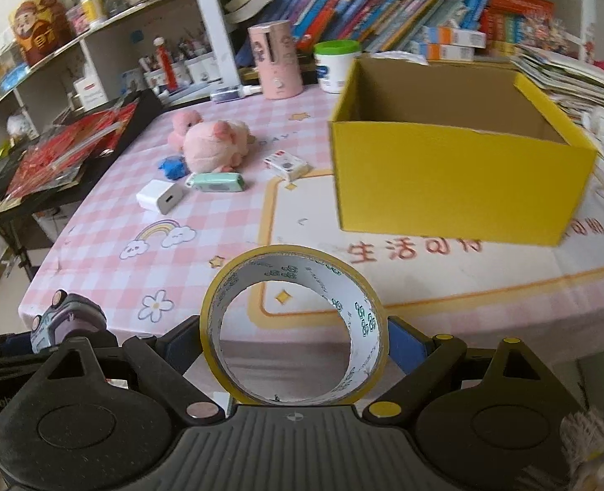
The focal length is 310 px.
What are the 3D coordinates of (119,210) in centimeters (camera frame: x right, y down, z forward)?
(-27.7, -5.4, 41.5)

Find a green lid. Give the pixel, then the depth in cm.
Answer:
(337, 47), 55.0 cm

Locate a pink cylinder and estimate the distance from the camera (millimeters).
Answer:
(277, 59), 533 millimeters

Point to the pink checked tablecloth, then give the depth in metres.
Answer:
[109,223], 0.397 metres

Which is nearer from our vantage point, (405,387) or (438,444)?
(438,444)

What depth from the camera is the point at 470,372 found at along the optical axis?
0.079 meters

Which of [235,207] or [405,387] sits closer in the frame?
[405,387]

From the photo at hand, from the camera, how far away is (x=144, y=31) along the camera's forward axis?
0.765 m

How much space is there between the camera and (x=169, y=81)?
0.634 meters

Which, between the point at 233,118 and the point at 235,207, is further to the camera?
the point at 233,118

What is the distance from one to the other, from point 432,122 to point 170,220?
0.389 metres

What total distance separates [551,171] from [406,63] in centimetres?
24.9

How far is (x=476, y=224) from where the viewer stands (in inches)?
10.27

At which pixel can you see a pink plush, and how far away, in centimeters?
(215,140), 37.0 centimeters

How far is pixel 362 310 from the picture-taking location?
13.6 centimetres

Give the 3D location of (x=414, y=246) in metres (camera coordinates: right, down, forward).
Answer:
(0.107, 0.001, 0.285)

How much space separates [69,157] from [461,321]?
0.707 m

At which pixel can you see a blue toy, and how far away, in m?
(173,167), 0.426 m

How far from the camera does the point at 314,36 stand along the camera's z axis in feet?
2.050

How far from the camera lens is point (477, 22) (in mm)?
539

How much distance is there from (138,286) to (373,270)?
0.802 feet

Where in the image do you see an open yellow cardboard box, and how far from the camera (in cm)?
(454,181), 23.5 cm

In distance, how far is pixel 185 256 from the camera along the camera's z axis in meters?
0.324
